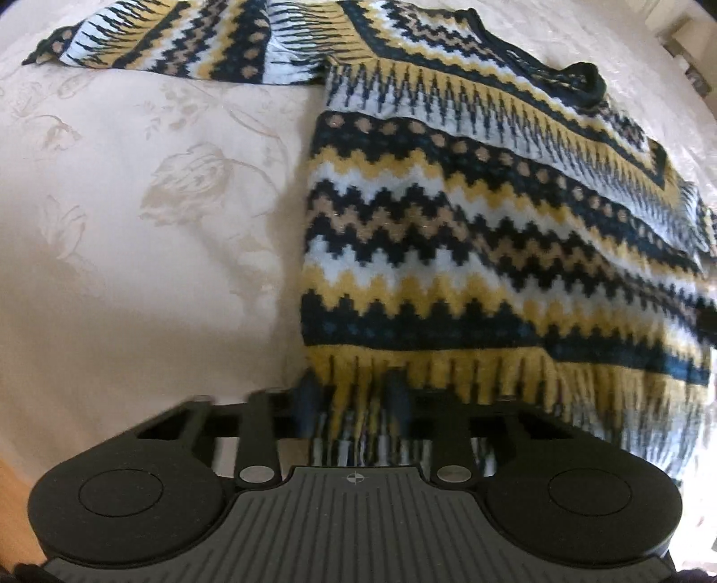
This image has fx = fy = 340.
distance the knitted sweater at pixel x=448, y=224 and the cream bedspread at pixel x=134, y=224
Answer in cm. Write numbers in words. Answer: Sixteen centimetres
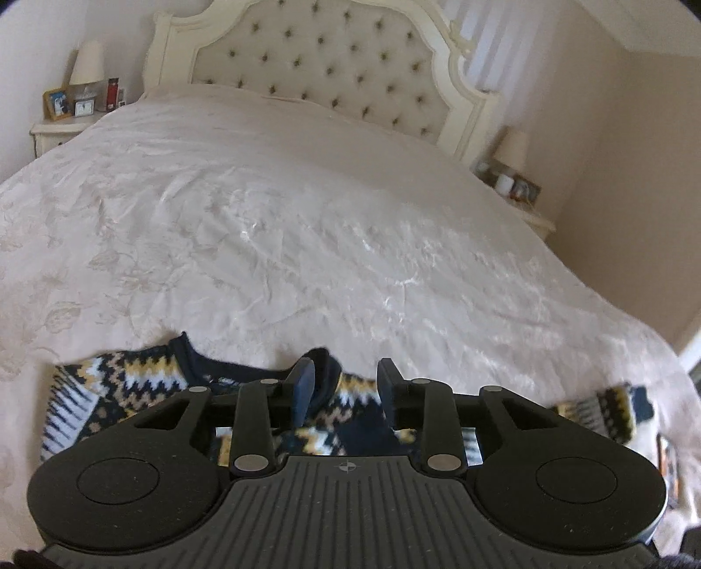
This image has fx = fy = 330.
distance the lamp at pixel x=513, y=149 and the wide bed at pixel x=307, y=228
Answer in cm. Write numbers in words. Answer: One hundred forty-seven centimetres
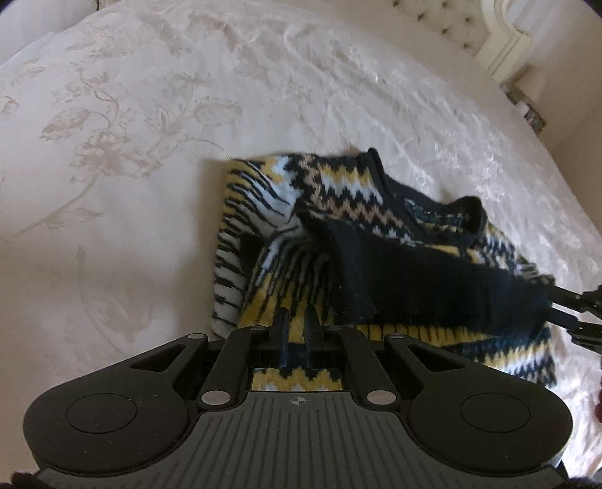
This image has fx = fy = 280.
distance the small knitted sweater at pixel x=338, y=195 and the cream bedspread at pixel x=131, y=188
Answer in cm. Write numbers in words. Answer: Eighteen centimetres
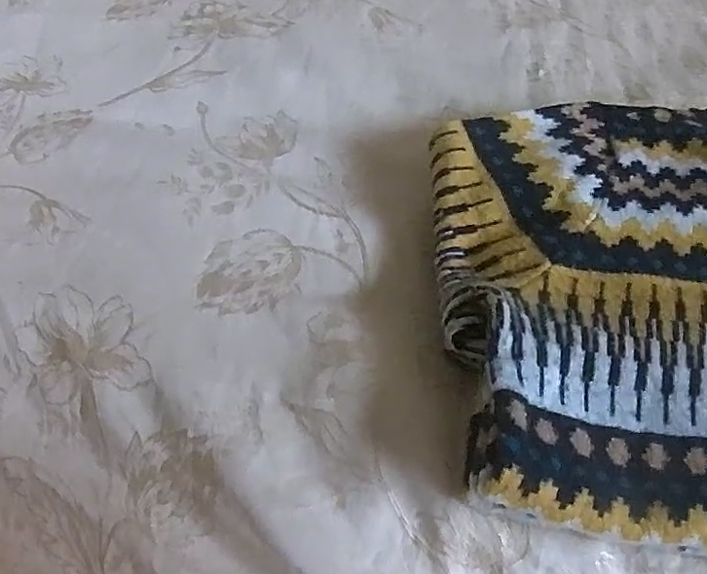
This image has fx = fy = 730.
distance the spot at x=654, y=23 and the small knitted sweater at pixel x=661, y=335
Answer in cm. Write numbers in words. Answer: Thirty-two centimetres
